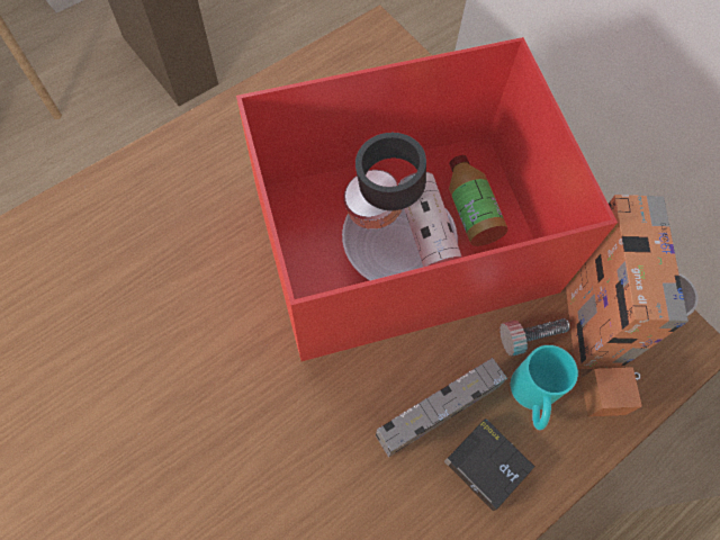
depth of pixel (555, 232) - 37 in
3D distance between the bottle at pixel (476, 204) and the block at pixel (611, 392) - 13 in
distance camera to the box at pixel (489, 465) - 33 in
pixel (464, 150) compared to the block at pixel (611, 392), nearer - the block at pixel (611, 392)
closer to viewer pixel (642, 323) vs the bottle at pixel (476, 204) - pixel (642, 323)
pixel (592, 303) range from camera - 34 in
